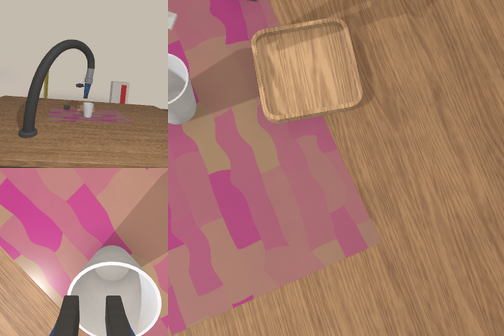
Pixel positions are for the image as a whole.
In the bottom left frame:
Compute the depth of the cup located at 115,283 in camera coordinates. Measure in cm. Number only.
22.6
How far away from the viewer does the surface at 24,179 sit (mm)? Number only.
217
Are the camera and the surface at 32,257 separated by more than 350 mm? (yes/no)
no
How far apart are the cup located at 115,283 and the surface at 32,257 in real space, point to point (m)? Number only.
0.137
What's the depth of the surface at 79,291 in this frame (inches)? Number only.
6.6
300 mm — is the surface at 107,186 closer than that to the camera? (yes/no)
yes
